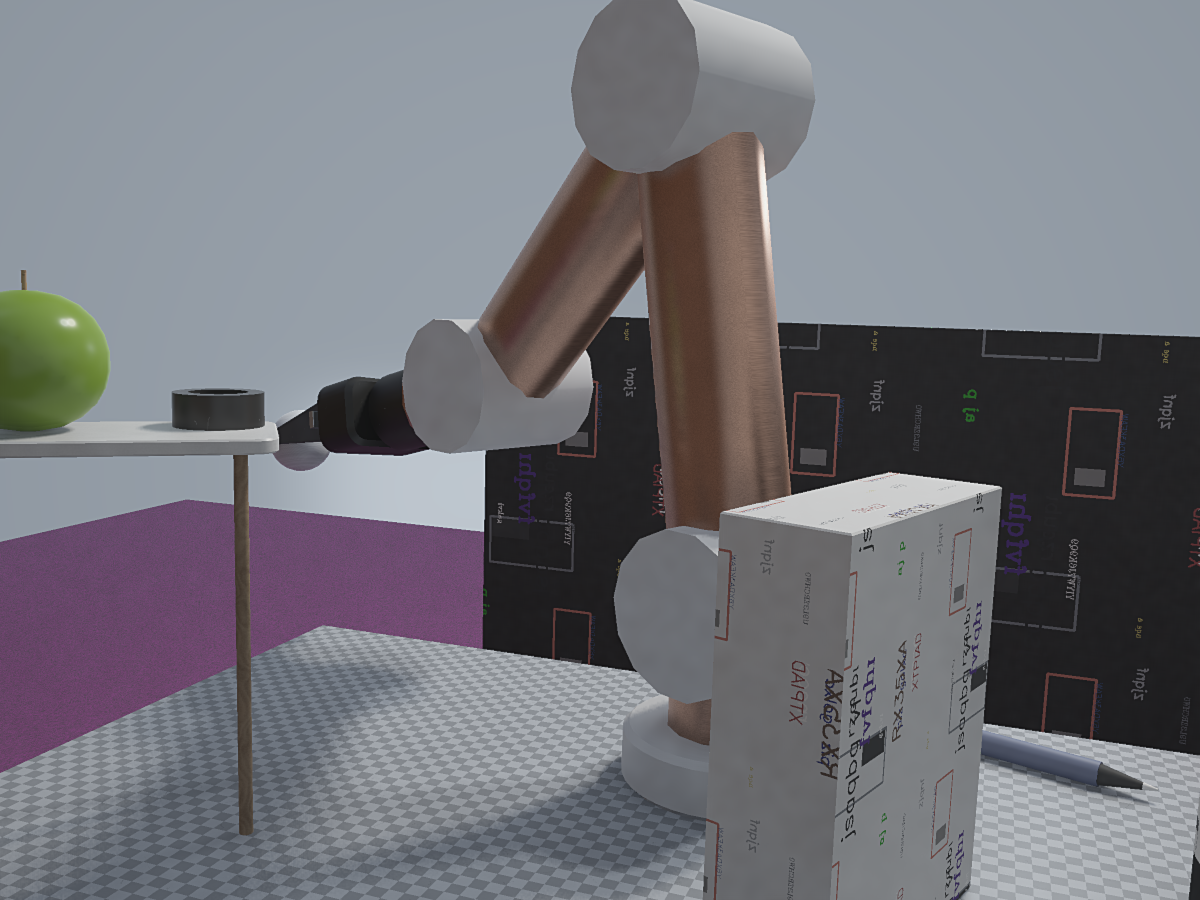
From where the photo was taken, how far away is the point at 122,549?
5.159 meters

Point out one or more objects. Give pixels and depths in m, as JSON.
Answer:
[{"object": "marker", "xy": [1057, 762], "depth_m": 0.690}, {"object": "box", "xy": [850, 691], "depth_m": 0.421}]

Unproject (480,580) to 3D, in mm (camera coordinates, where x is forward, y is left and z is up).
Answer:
(4785, 523, -571)

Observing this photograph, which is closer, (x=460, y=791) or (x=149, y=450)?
(x=149, y=450)

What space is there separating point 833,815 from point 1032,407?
751 mm

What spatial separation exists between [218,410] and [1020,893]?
486 mm

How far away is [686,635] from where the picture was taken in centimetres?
62.2

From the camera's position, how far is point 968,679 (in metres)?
0.522

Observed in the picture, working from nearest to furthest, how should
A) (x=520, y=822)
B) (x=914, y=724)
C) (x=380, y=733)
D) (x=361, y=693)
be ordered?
(x=914, y=724)
(x=520, y=822)
(x=380, y=733)
(x=361, y=693)

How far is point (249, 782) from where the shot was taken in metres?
0.587

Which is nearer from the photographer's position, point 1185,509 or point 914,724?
point 914,724

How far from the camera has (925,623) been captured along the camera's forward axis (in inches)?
18.59

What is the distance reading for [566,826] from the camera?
24.02 inches

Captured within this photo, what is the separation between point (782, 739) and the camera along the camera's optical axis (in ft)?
1.424

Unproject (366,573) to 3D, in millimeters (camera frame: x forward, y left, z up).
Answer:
(4847, 1036, -548)

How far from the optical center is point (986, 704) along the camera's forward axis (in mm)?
1118

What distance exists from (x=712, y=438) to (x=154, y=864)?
1.215 ft

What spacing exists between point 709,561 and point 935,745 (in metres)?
0.159
